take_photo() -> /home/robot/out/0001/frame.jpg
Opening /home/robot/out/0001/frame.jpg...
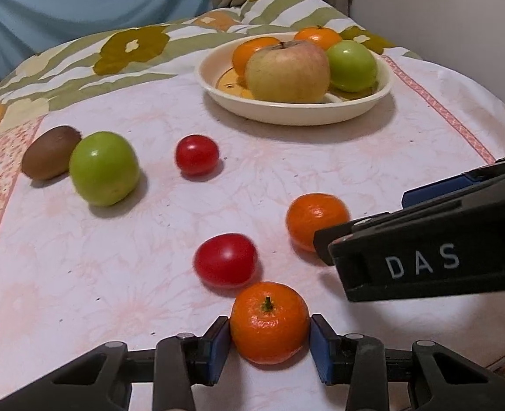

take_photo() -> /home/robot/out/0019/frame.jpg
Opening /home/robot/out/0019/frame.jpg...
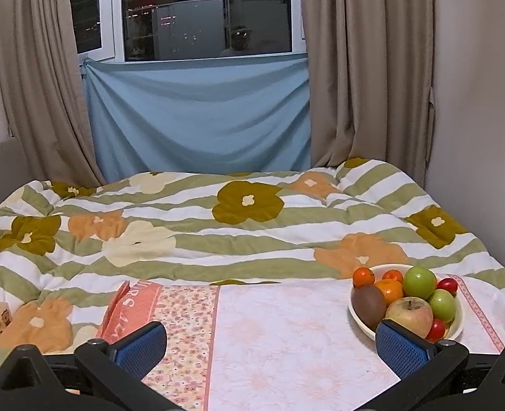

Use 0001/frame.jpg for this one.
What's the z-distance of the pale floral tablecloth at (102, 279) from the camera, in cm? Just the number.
18.9
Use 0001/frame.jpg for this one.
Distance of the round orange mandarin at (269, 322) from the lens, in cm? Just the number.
12.9
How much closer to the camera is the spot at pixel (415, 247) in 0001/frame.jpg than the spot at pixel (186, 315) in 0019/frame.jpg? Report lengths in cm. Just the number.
42.7
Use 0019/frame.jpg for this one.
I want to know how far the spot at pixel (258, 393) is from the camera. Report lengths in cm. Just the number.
36.7
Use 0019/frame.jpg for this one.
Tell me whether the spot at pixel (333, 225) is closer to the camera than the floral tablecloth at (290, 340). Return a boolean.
False
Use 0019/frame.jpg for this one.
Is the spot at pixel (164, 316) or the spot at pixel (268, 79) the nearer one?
spot at pixel (164, 316)
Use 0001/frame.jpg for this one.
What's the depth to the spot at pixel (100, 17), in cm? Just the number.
121.8
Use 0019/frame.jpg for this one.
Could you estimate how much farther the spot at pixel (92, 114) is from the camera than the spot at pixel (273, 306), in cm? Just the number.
103.4
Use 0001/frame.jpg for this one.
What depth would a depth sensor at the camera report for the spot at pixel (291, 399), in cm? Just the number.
13.4
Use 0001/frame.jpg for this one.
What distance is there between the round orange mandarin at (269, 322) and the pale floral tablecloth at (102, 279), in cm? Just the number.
11.9
